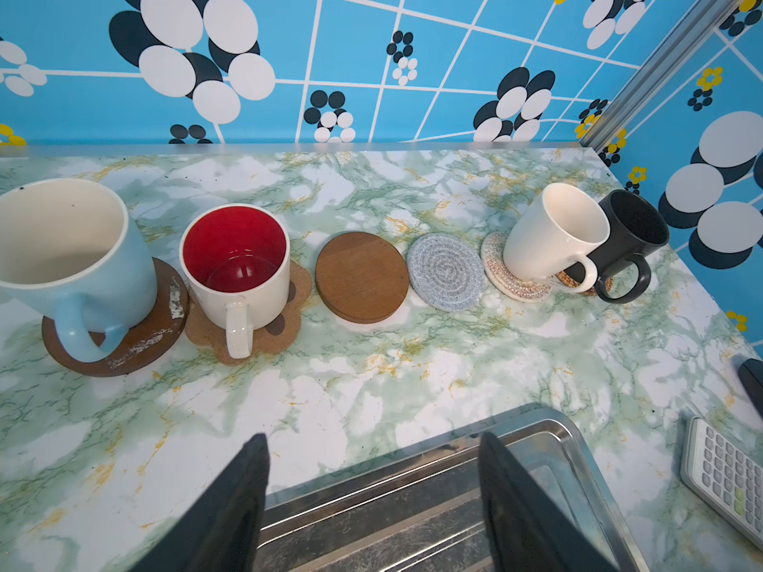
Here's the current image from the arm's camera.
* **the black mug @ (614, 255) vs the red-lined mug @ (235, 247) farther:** the black mug
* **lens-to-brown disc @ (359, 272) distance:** 37.3 centimeters
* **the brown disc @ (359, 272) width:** 10.9 centimeters
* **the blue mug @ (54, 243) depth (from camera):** 24.8 centimeters
